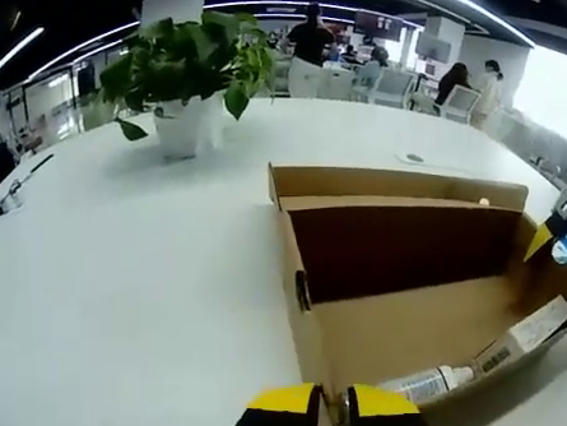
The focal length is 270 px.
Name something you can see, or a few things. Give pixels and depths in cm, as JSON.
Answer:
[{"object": "carton", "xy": [526, 334], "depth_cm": 12.8}, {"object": "cap", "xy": [460, 376], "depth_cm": 14.2}, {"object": "white round bench", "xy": [106, 313], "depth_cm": 22.9}, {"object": "white pot", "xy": [185, 130], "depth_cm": 48.2}]

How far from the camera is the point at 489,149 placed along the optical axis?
755mm

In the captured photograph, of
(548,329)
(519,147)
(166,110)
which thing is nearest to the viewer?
(548,329)

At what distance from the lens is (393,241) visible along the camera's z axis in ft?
0.769

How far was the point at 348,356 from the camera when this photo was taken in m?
0.192

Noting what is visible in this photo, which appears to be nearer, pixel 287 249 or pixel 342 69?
pixel 287 249

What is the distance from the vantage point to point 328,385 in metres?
0.100

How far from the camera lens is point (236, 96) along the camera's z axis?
411mm

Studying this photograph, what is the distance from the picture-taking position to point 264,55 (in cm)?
46.2

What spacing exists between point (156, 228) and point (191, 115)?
0.234m

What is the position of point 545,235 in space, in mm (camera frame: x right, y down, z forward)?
(268, 8, 179)

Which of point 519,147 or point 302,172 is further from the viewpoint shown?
point 519,147

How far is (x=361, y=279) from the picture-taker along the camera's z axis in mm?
252

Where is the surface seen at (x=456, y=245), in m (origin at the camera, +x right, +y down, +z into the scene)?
(0.187, 0.030, 0.248)

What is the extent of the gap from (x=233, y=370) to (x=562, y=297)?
0.334m

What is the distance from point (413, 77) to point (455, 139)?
2057 millimetres

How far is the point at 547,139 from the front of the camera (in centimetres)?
253.7

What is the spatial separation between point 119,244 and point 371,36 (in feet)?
10.935
